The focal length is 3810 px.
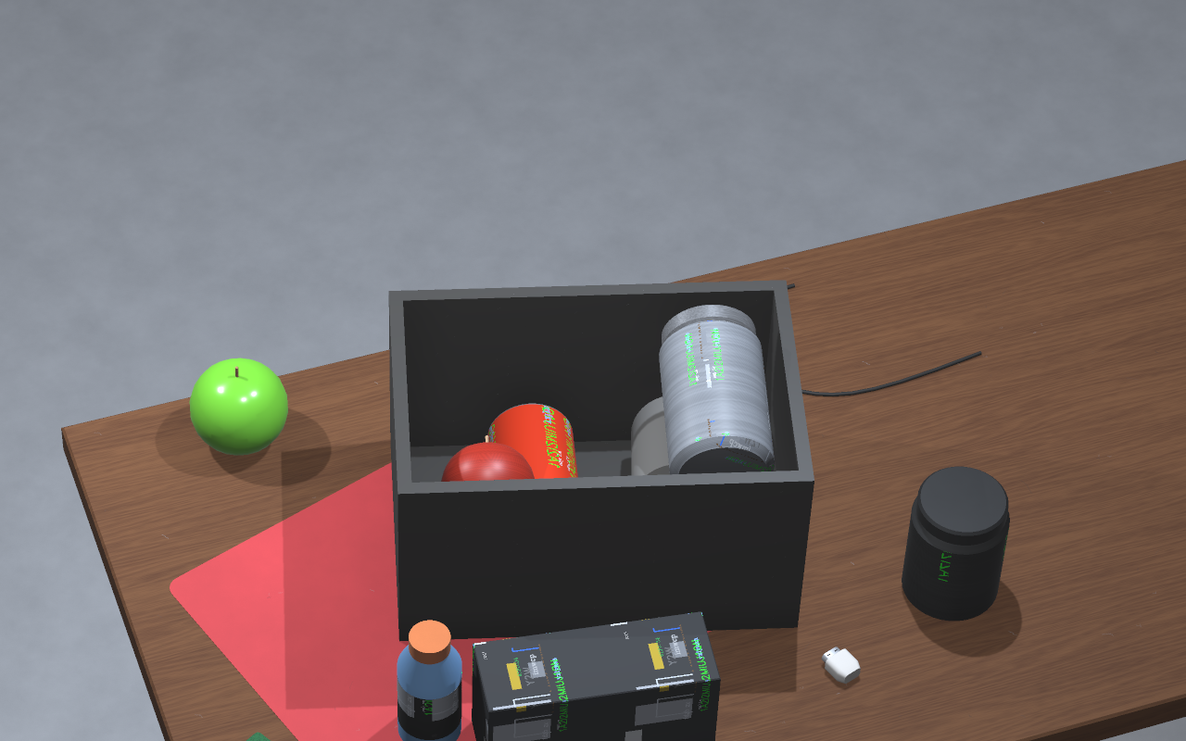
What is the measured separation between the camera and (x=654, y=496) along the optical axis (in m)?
2.742

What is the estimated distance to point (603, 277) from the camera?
4.051 meters

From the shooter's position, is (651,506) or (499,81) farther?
(499,81)

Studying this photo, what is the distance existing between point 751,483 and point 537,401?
0.264m

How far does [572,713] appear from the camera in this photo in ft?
8.891

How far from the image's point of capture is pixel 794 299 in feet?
10.161

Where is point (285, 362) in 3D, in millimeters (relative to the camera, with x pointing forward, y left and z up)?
(3954, 319, 8)

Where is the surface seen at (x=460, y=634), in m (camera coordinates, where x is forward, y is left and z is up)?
(2.845, 0.099, -0.197)

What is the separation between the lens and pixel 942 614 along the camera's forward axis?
286.5cm

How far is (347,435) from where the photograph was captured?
9.786 feet

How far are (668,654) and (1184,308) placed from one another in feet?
2.047

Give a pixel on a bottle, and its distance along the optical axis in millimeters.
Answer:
(429, 685), 2722 millimeters

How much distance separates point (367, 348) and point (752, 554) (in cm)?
123.4

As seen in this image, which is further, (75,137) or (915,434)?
(75,137)

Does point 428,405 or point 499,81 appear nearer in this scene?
point 428,405

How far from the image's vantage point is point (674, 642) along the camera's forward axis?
273.6 cm

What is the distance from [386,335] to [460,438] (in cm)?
102.5

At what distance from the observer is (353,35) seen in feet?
14.082
